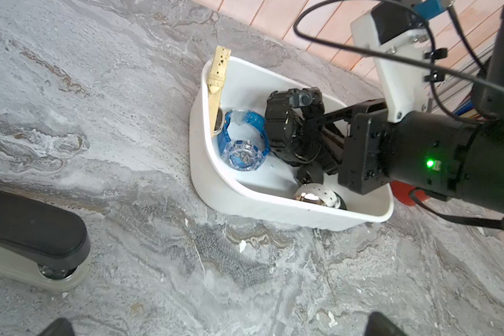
**How far in the gripper's pointing direction does the stapler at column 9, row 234 lie beyond the fingertips? Reply in plain English.**
Still 0.065 m.

**How far in the gripper's pointing direction does the white storage box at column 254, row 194 lie beyond the fingertips? Reply in plain English.**
Still 0.142 m.

**Which way must you shift to be aligned with the stapler: left or right? Reply in plain English.**
Left, I think.

**Looking at the image, how far left or right of the fingertips is the white storage box? Reply in plain English.**
0.029 m to the right, approximately.

